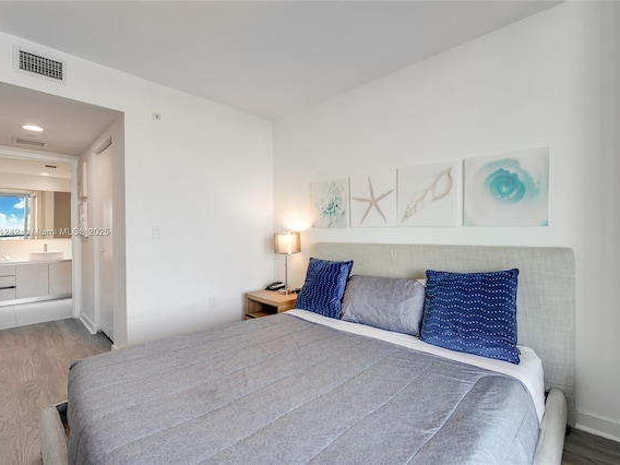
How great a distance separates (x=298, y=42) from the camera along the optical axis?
2304 mm

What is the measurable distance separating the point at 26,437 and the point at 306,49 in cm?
315

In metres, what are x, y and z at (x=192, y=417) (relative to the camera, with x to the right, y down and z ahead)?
(-0.43, 0.68, 1.17)

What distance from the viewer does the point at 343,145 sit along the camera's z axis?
3081 mm

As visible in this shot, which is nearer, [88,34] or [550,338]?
[550,338]

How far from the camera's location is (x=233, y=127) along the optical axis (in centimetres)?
355

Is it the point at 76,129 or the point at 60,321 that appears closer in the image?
the point at 76,129

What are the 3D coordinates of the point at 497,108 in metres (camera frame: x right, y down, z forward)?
(1.27, -0.84, 2.11)

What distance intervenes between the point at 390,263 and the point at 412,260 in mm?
199

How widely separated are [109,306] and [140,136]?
1.92 metres

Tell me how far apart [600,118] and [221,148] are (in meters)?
3.13

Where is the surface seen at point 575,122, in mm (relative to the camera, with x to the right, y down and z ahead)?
(1574, -649, 1824)

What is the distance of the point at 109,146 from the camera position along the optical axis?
134 inches

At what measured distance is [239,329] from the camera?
7.12 ft

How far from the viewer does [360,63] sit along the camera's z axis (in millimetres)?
2571

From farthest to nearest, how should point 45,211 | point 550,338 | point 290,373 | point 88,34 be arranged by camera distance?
point 45,211
point 88,34
point 550,338
point 290,373

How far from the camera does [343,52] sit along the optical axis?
2.42 m

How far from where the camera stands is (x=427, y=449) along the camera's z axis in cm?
99

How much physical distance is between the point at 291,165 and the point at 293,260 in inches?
42.9

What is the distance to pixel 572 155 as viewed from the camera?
1837mm

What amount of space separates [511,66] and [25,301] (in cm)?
740

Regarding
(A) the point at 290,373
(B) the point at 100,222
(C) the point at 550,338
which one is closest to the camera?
(A) the point at 290,373

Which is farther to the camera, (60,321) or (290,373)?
(60,321)
